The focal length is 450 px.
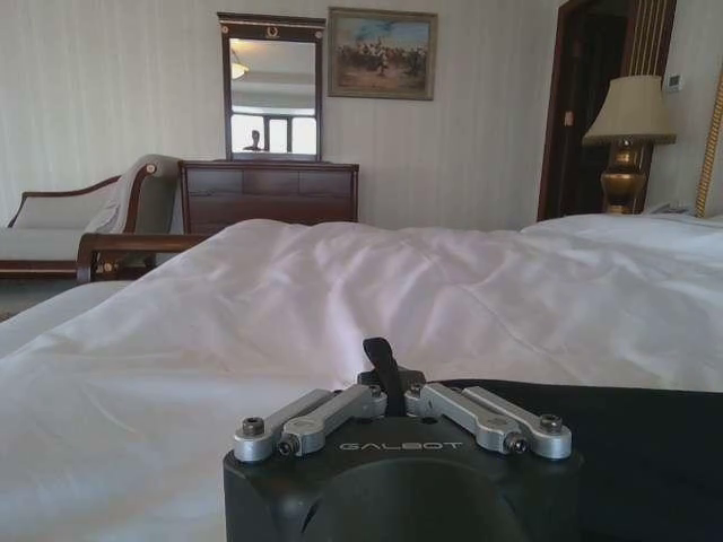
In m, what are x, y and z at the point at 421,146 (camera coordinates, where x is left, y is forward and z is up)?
(-0.459, 3.506, 1.031)

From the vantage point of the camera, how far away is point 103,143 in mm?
3199

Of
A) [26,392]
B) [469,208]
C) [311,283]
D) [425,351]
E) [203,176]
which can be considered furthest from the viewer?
[469,208]

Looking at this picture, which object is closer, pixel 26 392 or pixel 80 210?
pixel 26 392

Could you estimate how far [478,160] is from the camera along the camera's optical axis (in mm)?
3590

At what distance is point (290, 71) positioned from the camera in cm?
322.3

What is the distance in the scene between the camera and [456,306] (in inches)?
22.26

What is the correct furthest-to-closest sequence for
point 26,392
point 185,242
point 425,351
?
point 185,242 → point 425,351 → point 26,392

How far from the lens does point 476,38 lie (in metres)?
3.384

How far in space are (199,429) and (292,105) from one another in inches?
130.43

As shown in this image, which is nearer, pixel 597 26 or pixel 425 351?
pixel 425 351

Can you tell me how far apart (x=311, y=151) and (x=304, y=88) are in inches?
17.78

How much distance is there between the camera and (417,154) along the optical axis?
138.36 inches

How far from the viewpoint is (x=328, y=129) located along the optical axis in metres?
3.386

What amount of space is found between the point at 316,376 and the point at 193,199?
2792mm

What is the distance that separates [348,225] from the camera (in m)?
1.428

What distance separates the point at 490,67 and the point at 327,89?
1.288 metres

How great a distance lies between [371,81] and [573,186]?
178.2 centimetres

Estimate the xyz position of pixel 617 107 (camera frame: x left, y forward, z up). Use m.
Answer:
(-1.298, 2.263, 0.867)

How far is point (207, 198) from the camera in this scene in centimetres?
290.2

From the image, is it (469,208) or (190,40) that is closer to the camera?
(190,40)

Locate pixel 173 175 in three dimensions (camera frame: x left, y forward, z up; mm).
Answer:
(1210, 2828, 648)

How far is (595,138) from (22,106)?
3.704 meters
